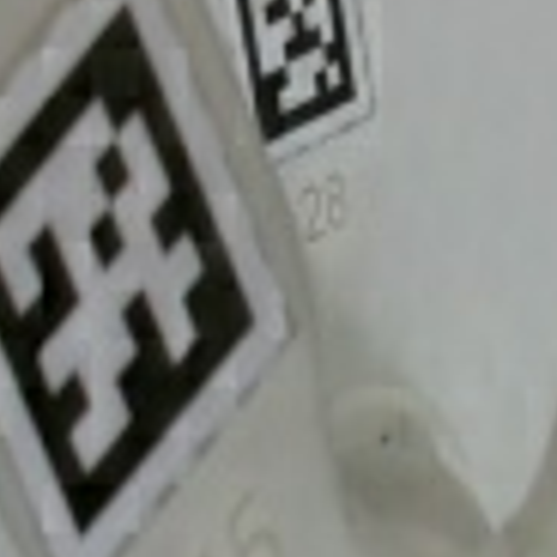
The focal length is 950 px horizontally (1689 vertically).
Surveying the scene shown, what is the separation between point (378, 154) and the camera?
0.634 feet

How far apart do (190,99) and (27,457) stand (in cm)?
2.4

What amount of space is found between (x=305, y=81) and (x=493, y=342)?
4.8cm

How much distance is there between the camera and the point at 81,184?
9.0 cm

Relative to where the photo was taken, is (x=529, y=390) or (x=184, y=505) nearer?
(x=184, y=505)

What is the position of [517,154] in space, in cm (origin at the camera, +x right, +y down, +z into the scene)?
(4.9, -1.4, 19.2)

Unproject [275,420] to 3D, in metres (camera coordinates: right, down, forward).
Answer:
(0.000, 0.007, 0.088)

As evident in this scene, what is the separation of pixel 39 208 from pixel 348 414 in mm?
111

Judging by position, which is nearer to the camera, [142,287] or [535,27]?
[142,287]

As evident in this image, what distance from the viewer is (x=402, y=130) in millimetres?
193

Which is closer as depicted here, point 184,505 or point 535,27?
point 184,505

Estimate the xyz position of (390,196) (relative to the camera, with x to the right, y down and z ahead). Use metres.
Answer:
(0.023, -0.009, 0.193)

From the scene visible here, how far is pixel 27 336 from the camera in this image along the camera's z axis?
90 mm

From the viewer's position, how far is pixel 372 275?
19.3 cm

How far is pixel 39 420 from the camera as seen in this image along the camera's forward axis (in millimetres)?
90

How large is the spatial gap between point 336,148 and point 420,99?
0.018 meters

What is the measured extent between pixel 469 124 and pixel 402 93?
0.014m

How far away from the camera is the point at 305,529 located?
88 millimetres

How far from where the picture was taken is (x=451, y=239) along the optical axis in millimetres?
193

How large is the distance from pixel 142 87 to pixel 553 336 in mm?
123

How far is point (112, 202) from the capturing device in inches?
3.52
